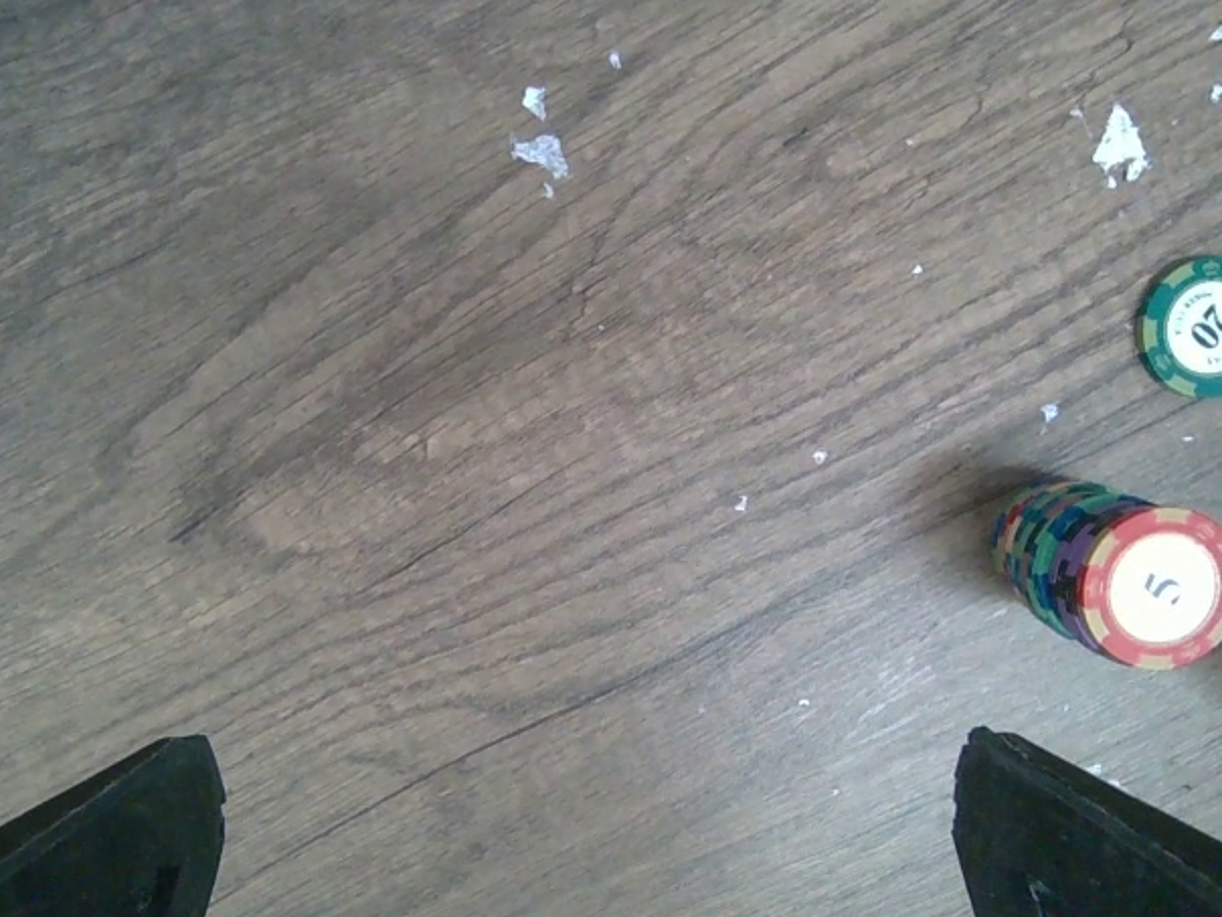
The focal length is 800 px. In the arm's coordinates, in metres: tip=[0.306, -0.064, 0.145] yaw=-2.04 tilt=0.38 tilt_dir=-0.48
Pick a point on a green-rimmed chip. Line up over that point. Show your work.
Green-rimmed chip: pixel (1178, 335)
Going straight down, the gripper lands at: (586, 585)
Gap right in the picture ≈ 0.170 m
Gap up in the picture ≈ 0.071 m
Picture right, in the arm's axes = (cos(yaw), sin(yaw)) = (cos(-2.04), sin(-2.04)) = (-0.452, -0.892)
Picture up, in the arm's axes = (-sin(yaw), cos(yaw)) = (0.892, -0.452)
Move = gap right * picture right + gap up * picture up = 0.170 * (-0.452, -0.892) + 0.071 * (0.892, -0.452) = (-0.014, -0.184) m
New position = tip + move = (0.306, -0.064) + (-0.014, -0.184) = (0.292, -0.248) m
Distance to move = sqrt((-0.014)^2 + (-0.184)^2) = 0.185 m
Lined up before the move (within 0.02 m)? 0.185 >= 0.02, so no
